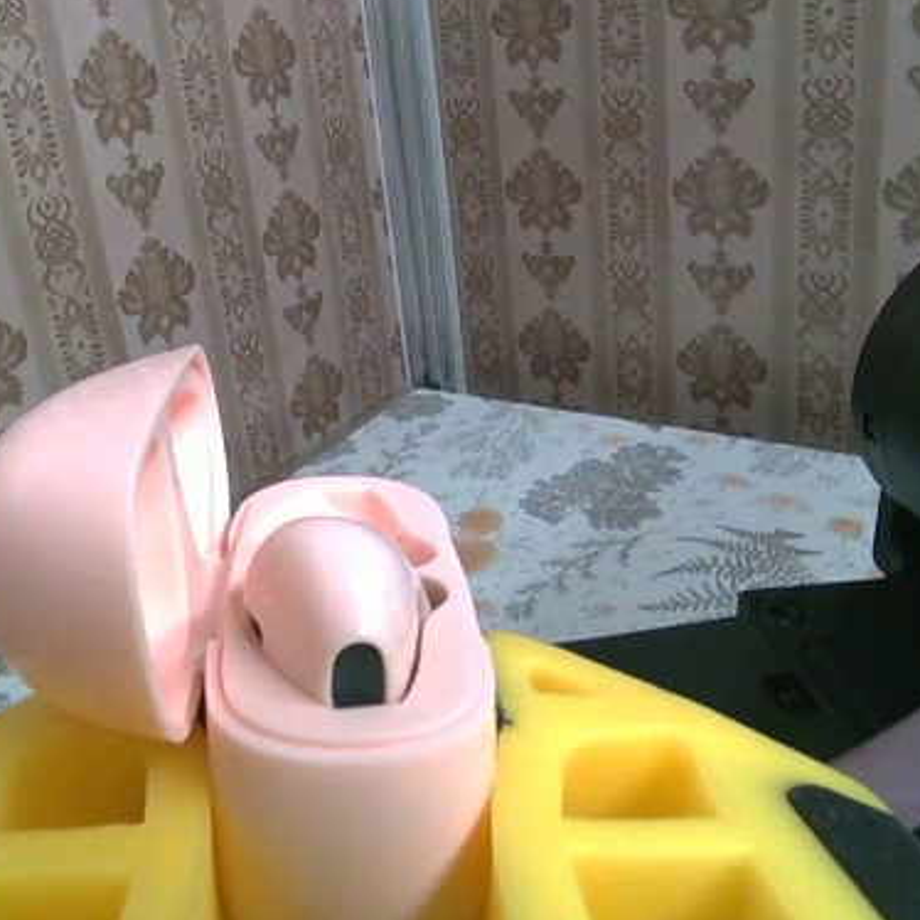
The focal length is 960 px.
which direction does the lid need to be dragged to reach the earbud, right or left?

right

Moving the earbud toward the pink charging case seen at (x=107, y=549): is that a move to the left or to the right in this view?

left

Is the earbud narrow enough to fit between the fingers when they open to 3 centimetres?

yep

